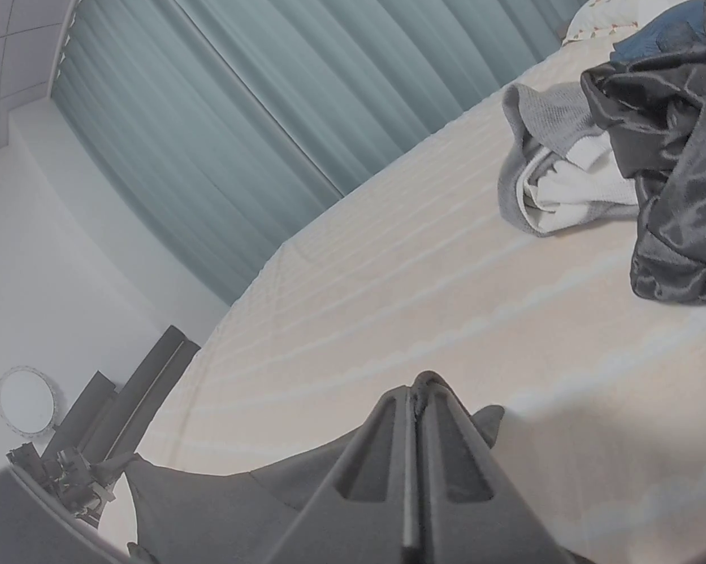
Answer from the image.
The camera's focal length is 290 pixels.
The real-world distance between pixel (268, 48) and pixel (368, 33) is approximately twenty-one inches.
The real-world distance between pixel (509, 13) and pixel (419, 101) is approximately twenty-four inches.
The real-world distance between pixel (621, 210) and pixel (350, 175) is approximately fifty-nine inches.
